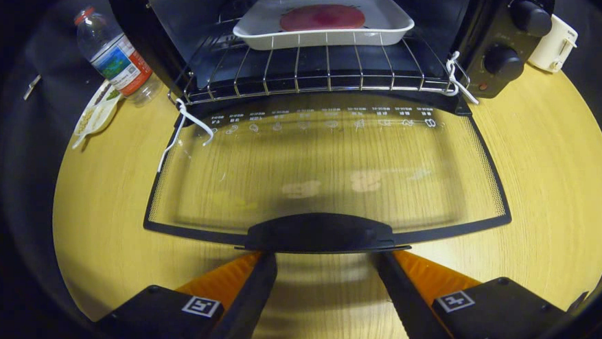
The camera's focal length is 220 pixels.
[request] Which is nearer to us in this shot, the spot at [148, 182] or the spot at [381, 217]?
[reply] the spot at [381, 217]
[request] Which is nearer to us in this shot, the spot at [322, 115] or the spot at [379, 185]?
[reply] the spot at [379, 185]
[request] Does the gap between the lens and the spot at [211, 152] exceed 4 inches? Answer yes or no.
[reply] yes
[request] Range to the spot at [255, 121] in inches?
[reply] about 7.3 inches
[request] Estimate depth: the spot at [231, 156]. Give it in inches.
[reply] about 6.9 inches
